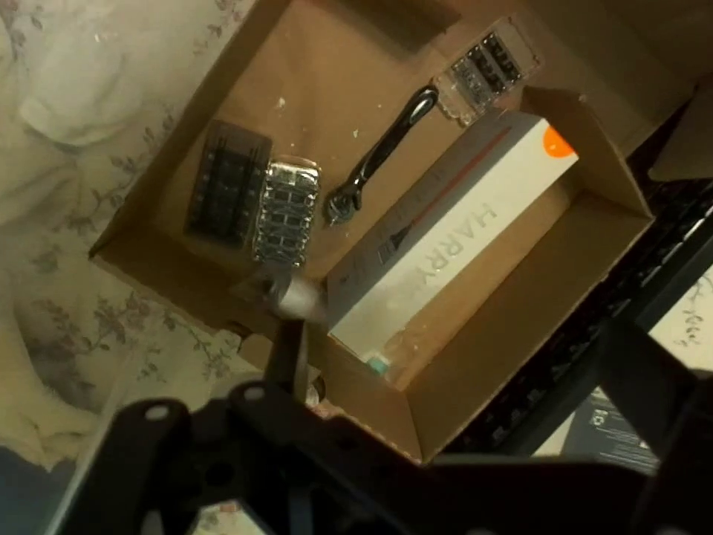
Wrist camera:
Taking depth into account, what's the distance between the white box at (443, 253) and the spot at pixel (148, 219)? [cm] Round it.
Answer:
Somewhere around 24 cm.
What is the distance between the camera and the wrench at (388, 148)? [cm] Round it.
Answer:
Maybe 42 cm.
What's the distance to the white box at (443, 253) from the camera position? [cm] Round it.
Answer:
That's 35 cm.
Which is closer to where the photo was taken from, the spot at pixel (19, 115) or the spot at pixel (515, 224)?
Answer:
the spot at pixel (19, 115)
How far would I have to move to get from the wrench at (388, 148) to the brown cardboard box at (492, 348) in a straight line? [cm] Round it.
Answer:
It's about 18 cm.
